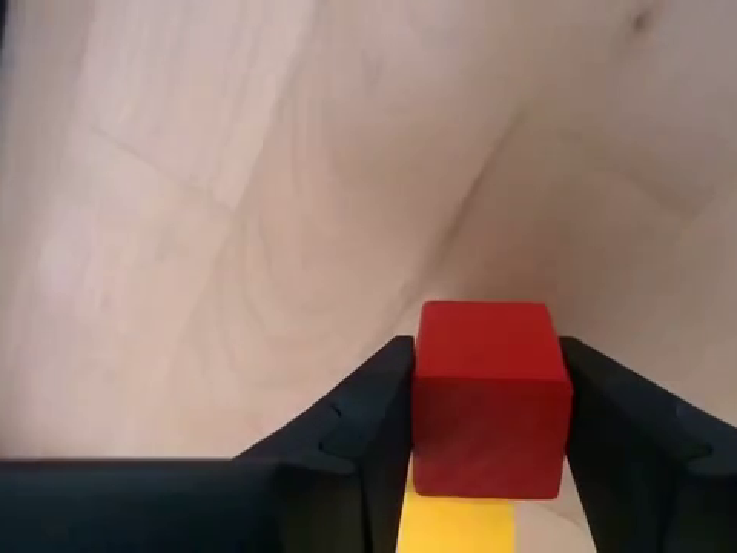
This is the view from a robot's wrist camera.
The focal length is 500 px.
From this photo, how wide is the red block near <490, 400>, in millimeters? 27 mm
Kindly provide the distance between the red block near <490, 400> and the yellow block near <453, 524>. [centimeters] 3.6 cm
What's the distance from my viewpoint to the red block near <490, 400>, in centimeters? 8.5 cm
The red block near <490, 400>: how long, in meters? 0.038 m
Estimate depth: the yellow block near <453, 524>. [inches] 4.1 in
